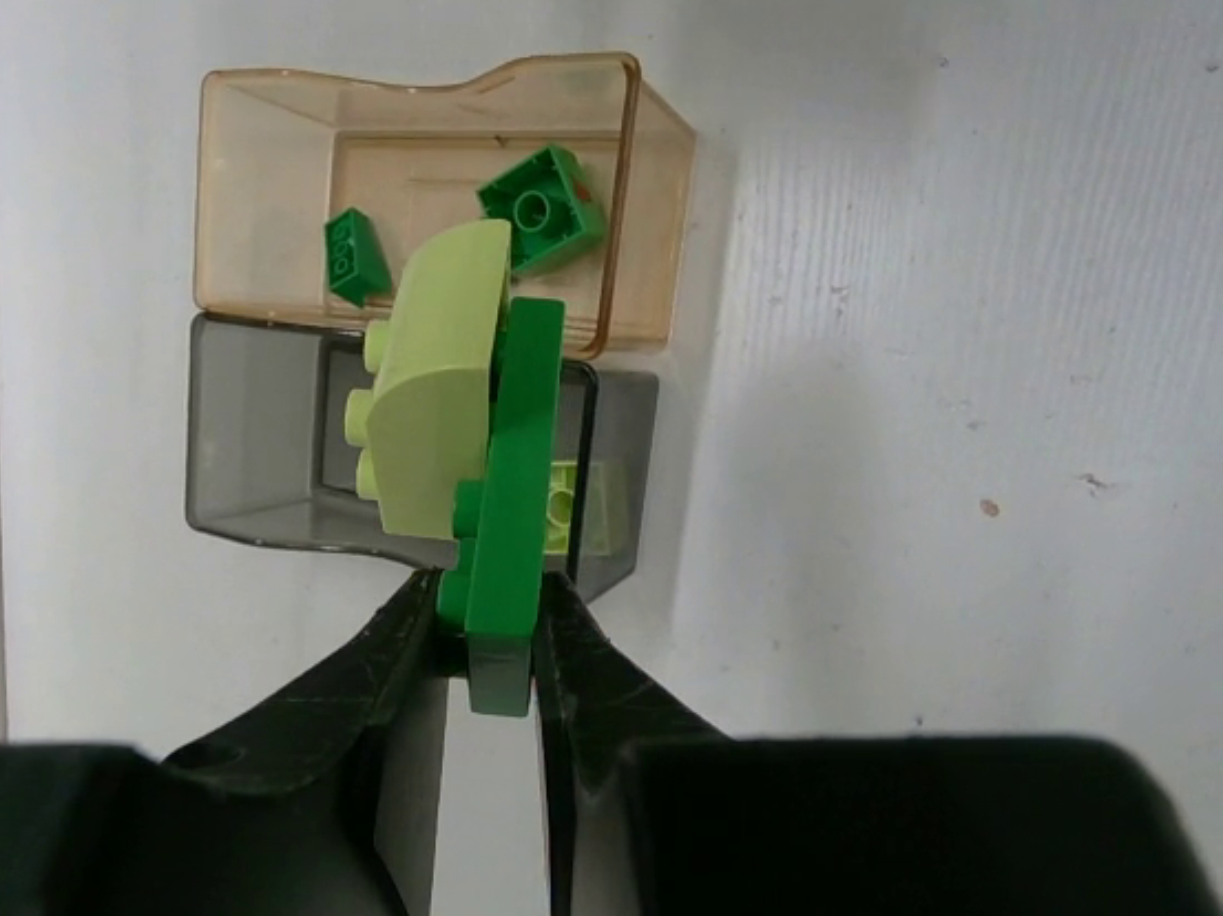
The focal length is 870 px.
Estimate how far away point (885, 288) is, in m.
0.259
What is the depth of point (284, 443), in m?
0.355
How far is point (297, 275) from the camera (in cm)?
34.3
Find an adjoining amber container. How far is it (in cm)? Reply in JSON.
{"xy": [273, 129], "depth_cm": 31.5}
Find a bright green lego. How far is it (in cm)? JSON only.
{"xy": [511, 505], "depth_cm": 12.3}
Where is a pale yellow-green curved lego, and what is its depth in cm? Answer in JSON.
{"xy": [427, 408], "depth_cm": 12.7}
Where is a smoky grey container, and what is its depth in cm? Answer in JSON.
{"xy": [251, 450], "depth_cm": 33.9}
